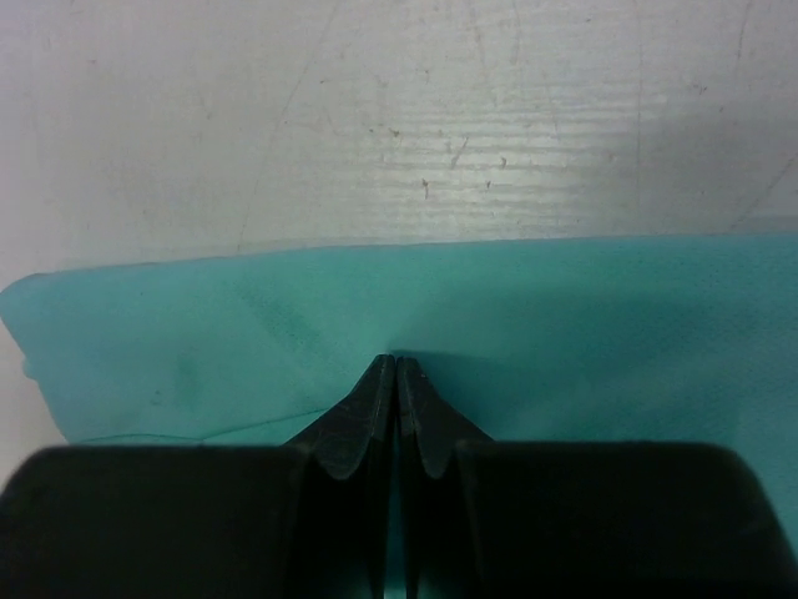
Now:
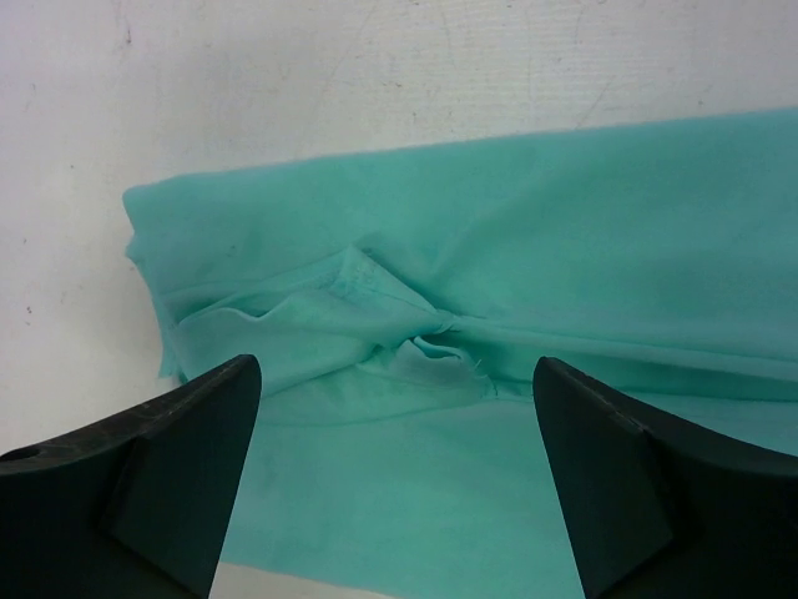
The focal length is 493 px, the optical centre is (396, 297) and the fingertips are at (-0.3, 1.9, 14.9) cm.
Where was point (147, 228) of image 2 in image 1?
[38, 351]
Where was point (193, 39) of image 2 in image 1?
[72, 52]
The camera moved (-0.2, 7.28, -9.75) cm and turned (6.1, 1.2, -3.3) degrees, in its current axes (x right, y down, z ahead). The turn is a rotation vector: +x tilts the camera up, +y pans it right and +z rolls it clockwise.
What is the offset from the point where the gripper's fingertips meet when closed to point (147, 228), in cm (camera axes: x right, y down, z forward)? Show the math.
Same point in image 1: (38, 351)
Lens distortion: small
Without the rotation = (38, 351) rotated by (-6.1, -1.2, 3.3) degrees = (12, 384)
Shift in y = 384 - 228 = 156 px
Pixels from centre = 384 - 297 = 87 px
Depth = (focal length * move down - pixels from centre * move ahead) / shift = (493 * 7.28 - 87 * (-9.75)) / 156 = (3589.04 - (-848.25)) / 156 = 4437.29 / 156 = 28.4 cm
Right of the camera = (x - centre x) * depth / focal length = (147 - 396) * 28.4 / 493 = -14.3 cm
Down from the camera = (y - centre y) * depth / focal length = (228 - 297) * 28.4 / 493 = -4.0 cm
Offset = (right, down, depth) - fingertips = (-14.3, -4.0, 28.4) - (-0.3, 1.9, 14.9) = (-14.0, -5.9, 13.5) cm
Between the fingers? no
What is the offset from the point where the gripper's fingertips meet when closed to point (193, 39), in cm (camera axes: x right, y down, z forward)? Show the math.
Same point in image 1: (72, 52)
Lens distortion: small
Without the rotation = (72, 52) rotated by (-6.1, -1.2, 3.3) degrees = (86, 94)
Shift in x = 86 - 193 = -107 px
Pixels from centre = 86 - 396 = -310 px
Depth = (focal length * move right - pixels from centre * move ahead) / shift = (493 * (-0.2) - (-310) * (-9.75)) / (-107) = (-98.6 - 3022.5) / (-107) = -3121.1 / (-107) = 29.2 cm
Right of the camera ~ -12.2 cm
Down from the camera ~ -15.5 cm
Offset = (right, down, depth) - fingertips = (-12.2, -15.5, 29.2) - (-0.3, 1.9, 14.9) = (-11.9, -17.4, 14.3) cm
Between the fingers? no
